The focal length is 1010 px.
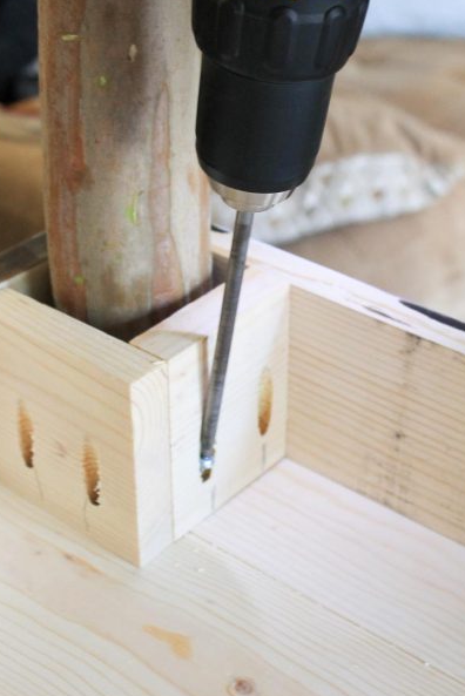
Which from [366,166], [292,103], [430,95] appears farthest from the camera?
[430,95]

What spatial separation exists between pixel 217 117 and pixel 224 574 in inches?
10.2

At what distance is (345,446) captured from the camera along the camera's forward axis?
2.01 ft

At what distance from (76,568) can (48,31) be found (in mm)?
289

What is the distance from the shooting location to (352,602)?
55 centimetres

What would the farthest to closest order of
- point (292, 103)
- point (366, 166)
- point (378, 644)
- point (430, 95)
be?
1. point (430, 95)
2. point (366, 166)
3. point (378, 644)
4. point (292, 103)

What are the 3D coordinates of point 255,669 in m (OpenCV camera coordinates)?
(0.01, 0.16, 0.51)

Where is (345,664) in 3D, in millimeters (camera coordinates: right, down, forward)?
(57, 160, 511)

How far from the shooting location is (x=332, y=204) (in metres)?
1.11

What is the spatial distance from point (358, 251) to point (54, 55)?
2.18ft

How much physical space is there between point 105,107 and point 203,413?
17cm

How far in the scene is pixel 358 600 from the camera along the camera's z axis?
548 mm

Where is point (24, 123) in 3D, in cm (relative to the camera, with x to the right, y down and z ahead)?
(-26, -27, 122)

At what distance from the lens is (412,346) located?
21.6 inches

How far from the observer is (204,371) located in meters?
0.55

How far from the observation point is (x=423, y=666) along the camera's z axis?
1.68 feet

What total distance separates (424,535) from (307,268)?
171mm

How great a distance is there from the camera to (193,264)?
1.92 ft

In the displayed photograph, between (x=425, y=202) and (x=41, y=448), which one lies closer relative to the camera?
(x=41, y=448)

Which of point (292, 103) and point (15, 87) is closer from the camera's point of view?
point (292, 103)

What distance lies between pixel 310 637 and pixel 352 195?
685mm

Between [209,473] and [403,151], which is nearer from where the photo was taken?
[209,473]

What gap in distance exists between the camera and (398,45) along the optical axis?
1557 mm
